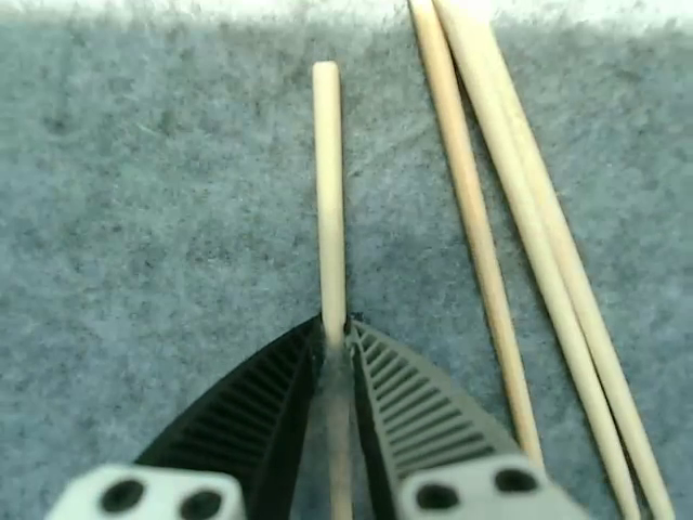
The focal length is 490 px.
Operator: Find the distance between point (377, 320) and point (396, 100).
Options: 2.5cm | 5.5cm | 12.1cm
Robot: 5.5cm
Operator: Is it point (580, 44) or point (611, 490) that's closer to the camera?
Options: point (580, 44) | point (611, 490)
Robot: point (580, 44)
Operator: Estimate how far point (104, 192) lies from point (630, 172) in the physical scene.
Options: 6.9cm | 12.6cm | 23.2cm
Robot: 12.6cm
Operator: For this image, determine the depth of point (104, 192).
Options: 25.1cm | 52.2cm | 108.7cm | 12.1cm
Robot: 12.1cm
